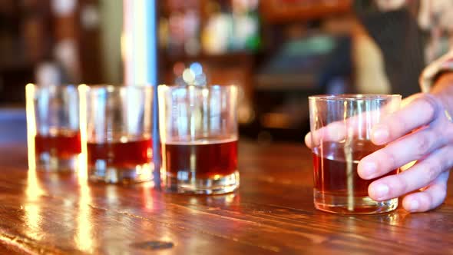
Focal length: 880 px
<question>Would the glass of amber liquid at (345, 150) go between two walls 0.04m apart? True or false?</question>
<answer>false</answer>
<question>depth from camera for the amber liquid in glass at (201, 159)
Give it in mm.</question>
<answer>Somewhere near 829mm.</answer>
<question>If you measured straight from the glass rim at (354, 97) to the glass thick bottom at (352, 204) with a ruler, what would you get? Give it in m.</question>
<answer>My estimate is 0.088m.</answer>
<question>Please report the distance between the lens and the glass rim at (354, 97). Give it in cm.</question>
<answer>I'd say 72.6cm.</answer>
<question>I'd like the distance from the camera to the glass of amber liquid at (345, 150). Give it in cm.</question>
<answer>It's about 72.7cm away.</answer>
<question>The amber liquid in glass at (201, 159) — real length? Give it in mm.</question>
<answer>close to 67mm</answer>
